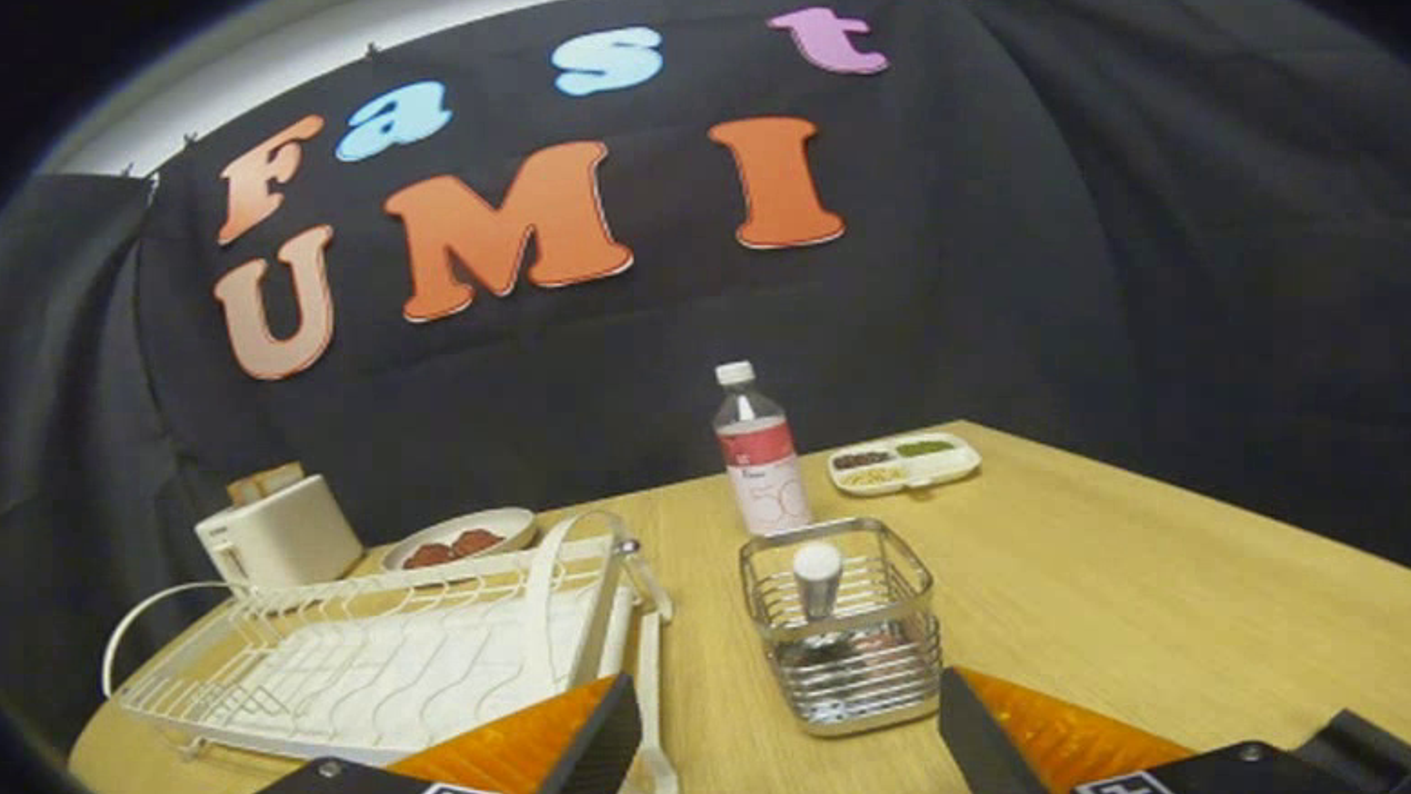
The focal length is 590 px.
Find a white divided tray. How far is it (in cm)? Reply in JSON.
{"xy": [905, 462], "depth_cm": 57.6}
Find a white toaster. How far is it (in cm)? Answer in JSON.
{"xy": [276, 535], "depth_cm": 51.9}
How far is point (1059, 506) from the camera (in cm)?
46.5
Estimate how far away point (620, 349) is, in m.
0.755
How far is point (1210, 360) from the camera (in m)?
0.703
